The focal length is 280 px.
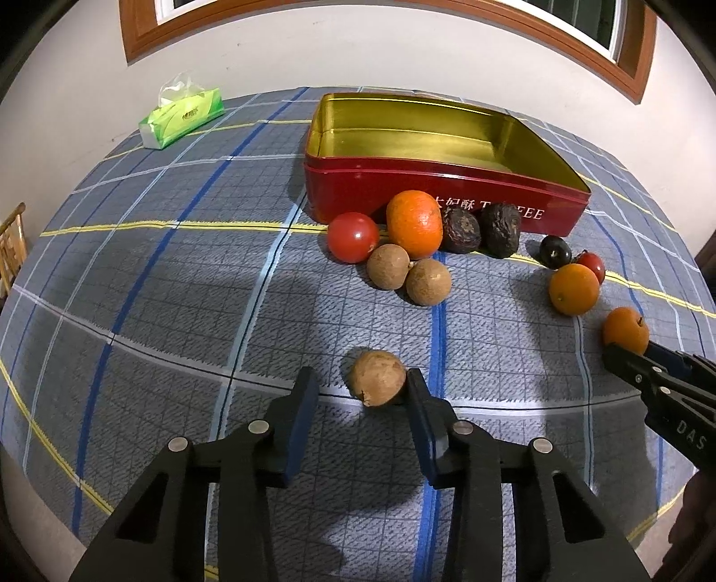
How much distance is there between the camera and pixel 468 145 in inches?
10.83

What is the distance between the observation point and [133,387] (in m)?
0.117

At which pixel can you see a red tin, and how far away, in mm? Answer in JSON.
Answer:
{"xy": [407, 177], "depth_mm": 155}

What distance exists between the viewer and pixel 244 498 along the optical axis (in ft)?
0.155

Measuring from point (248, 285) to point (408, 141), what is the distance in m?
0.236

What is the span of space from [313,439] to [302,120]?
36.8 cm

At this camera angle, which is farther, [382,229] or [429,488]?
[382,229]

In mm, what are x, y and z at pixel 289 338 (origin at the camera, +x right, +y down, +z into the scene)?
(-37, 18, 140)

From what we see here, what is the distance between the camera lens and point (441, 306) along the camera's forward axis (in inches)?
5.98

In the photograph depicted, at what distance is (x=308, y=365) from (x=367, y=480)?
0.062 meters

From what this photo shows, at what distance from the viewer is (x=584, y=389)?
122 millimetres

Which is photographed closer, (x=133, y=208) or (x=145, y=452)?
(x=145, y=452)

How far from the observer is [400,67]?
0.467 m

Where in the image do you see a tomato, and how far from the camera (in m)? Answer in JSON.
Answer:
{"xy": [352, 236], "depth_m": 0.149}

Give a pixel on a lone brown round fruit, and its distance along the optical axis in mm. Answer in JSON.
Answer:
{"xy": [377, 377], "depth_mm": 109}

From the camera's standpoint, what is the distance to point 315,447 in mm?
110

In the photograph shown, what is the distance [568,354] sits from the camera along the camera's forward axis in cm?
13.5

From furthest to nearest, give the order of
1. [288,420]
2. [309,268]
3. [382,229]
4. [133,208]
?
[133,208] → [382,229] → [309,268] → [288,420]

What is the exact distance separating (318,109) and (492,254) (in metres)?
0.196

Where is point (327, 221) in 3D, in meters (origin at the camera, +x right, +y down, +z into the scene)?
(-0.022, -0.056, 0.184)

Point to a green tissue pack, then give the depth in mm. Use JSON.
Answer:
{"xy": [181, 117], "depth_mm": 287}
